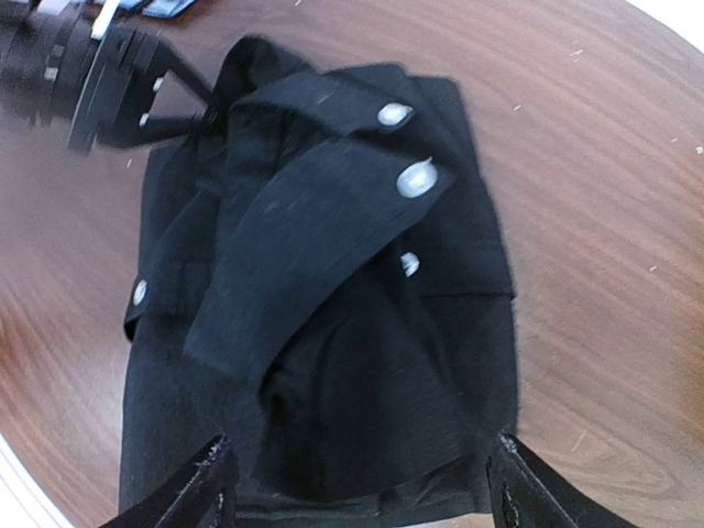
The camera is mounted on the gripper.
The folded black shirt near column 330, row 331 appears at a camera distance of 0.157 meters.
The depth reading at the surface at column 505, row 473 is 0.081 meters.
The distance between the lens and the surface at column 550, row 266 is 0.208 meters.
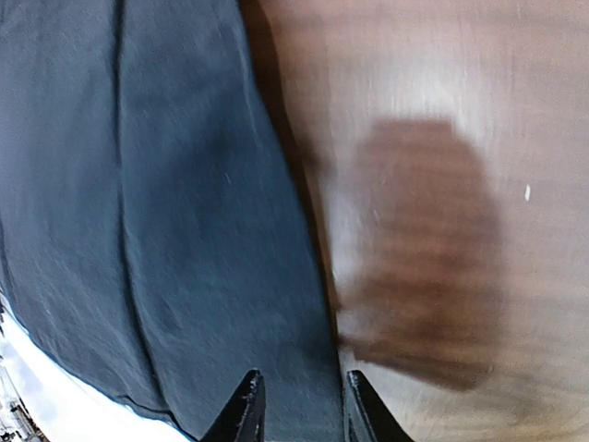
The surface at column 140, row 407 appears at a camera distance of 0.175 meters.
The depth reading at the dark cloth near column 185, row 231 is 0.119 meters.
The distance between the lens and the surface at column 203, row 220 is 0.114 meters.
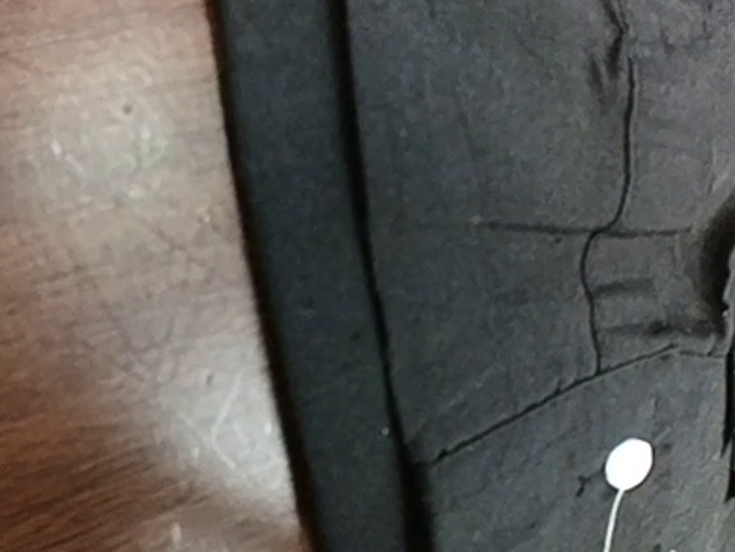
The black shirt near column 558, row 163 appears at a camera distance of 0.106 meters.
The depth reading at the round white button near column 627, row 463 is 0.126 meters.
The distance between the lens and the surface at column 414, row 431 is 0.096 meters.
